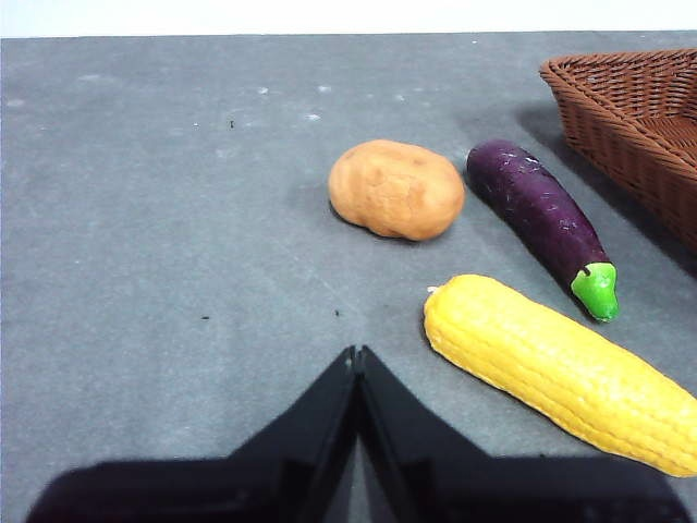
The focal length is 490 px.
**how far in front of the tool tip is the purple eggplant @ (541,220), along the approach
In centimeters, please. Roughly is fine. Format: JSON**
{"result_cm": 19}

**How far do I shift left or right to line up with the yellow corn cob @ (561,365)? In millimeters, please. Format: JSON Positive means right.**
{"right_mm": 87}

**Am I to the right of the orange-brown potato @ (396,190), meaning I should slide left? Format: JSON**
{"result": false}

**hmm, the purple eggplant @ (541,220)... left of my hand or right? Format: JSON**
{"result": "right"}

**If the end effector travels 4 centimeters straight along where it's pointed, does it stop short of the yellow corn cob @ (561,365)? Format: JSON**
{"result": true}

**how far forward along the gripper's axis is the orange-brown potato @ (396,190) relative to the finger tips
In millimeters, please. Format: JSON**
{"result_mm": 181}

